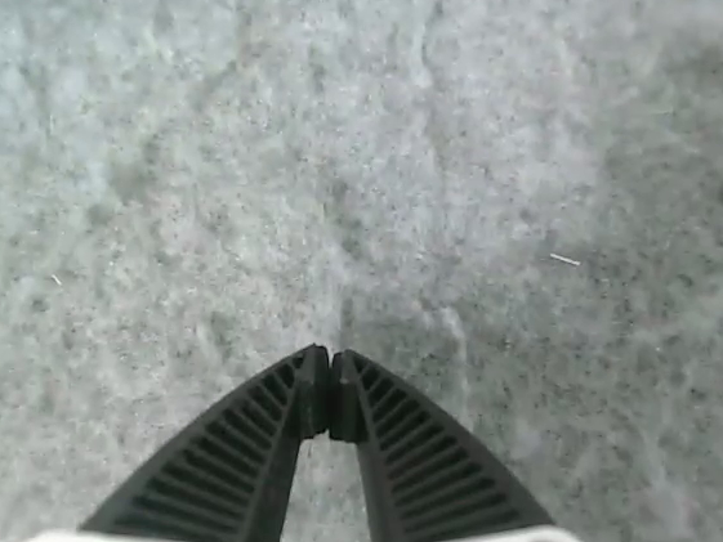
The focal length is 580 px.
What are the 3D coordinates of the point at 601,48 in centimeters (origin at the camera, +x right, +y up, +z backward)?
(5.9, 5.4, -14.1)

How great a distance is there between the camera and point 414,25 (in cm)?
14.6

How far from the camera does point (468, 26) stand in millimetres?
145

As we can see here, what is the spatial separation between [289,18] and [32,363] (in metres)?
0.107

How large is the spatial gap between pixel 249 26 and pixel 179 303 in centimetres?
7.3

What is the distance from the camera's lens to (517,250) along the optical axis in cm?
13.7

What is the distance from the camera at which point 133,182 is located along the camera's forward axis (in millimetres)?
148

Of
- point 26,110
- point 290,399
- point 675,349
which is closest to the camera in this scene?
point 290,399

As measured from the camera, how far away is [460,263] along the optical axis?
138mm

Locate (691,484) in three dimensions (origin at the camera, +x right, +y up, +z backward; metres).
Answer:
(0.074, -0.048, -0.128)

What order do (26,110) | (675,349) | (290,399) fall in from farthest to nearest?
(26,110) > (675,349) > (290,399)

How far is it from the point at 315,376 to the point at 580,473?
0.066 metres

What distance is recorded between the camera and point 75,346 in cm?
14.4

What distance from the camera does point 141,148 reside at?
0.149 meters

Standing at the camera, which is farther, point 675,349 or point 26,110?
point 26,110

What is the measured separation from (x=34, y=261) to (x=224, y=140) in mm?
56

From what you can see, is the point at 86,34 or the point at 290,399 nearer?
the point at 290,399

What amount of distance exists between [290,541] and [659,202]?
0.117 metres

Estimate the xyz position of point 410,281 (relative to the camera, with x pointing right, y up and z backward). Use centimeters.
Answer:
(1.2, -0.2, -13.9)

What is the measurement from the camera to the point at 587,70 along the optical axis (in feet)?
0.461

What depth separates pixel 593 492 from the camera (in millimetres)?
130

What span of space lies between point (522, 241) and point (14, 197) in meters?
0.127
